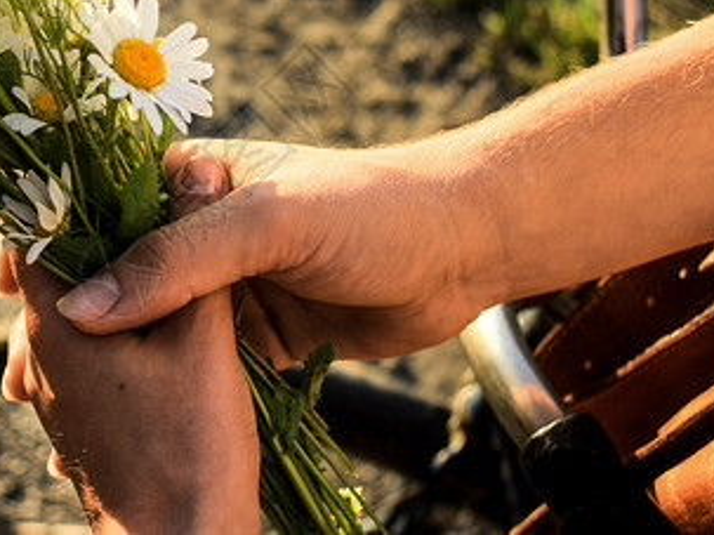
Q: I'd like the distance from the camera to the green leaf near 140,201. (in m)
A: 0.558 m
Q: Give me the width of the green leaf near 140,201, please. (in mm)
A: 13 mm
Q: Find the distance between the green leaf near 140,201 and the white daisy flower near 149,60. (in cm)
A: 5.2 cm
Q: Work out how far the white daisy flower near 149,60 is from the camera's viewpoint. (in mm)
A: 530 mm
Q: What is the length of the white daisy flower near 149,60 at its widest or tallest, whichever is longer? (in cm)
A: 4.8 cm
